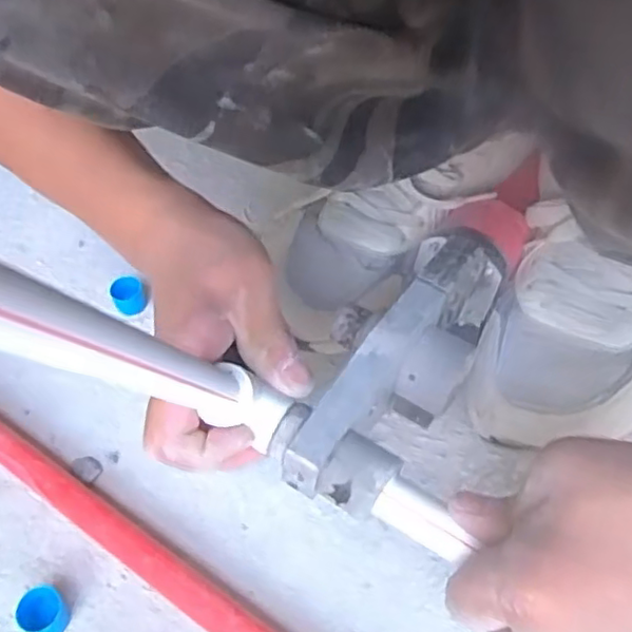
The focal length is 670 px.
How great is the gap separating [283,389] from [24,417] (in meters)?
0.204

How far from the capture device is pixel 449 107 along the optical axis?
356mm

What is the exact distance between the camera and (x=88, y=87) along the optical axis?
0.689ft

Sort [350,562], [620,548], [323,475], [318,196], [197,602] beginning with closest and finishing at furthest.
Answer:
[620,548] → [323,475] → [197,602] → [350,562] → [318,196]

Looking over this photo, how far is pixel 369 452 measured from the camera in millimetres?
302

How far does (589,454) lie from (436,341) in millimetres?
115

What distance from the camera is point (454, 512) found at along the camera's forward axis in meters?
0.286

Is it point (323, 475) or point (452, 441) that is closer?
point (323, 475)

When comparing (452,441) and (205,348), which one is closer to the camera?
(205,348)

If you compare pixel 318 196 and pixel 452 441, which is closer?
pixel 452 441

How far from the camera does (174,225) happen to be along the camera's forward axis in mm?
332

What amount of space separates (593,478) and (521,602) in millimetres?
49

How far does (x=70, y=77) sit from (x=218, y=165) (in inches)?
15.32

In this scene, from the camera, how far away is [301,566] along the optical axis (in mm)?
363

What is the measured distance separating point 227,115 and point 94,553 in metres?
0.257

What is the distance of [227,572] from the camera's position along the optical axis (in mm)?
358

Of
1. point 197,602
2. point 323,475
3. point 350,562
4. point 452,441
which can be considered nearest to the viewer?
point 323,475

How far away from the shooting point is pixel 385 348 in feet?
1.080

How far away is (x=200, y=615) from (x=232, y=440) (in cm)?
9.5

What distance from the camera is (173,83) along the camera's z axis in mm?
228

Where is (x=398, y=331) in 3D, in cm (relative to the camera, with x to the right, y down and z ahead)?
(4.0, 0.8, 33.4)

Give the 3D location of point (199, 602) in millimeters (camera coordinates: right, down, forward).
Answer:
(-59, 145, 329)

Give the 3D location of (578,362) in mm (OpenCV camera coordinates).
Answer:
(142, 26, 380)
